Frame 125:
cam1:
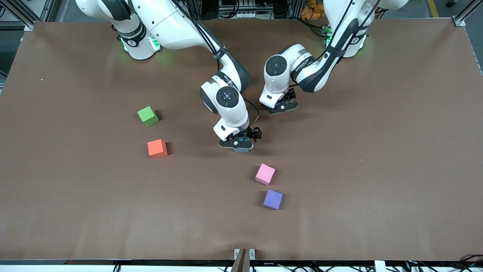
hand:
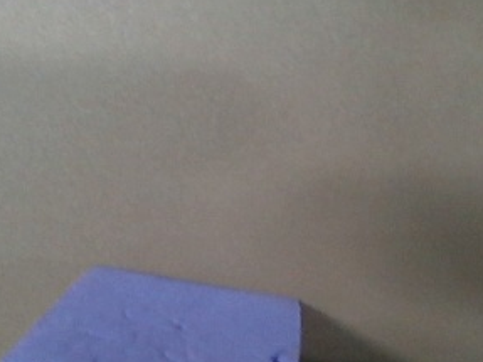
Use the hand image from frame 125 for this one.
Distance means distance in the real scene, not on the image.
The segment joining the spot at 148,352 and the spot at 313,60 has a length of 80 mm.
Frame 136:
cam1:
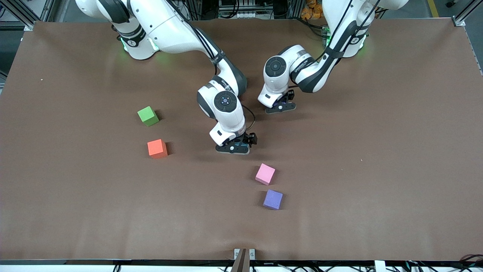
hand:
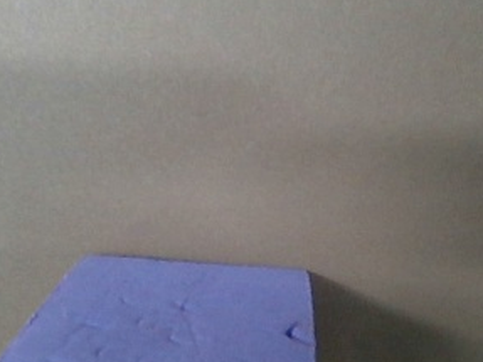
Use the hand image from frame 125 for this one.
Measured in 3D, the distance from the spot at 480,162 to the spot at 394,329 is 48 mm.
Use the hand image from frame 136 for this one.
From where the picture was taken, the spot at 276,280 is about 158 mm away.
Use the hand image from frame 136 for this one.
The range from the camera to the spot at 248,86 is 155 mm.
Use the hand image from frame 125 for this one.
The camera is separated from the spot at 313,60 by 162 mm.
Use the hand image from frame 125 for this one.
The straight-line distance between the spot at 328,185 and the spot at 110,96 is 61 mm.
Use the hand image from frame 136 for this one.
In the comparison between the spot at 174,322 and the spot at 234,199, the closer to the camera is the spot at 174,322.
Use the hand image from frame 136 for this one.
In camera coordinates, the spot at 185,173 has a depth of 162 mm.
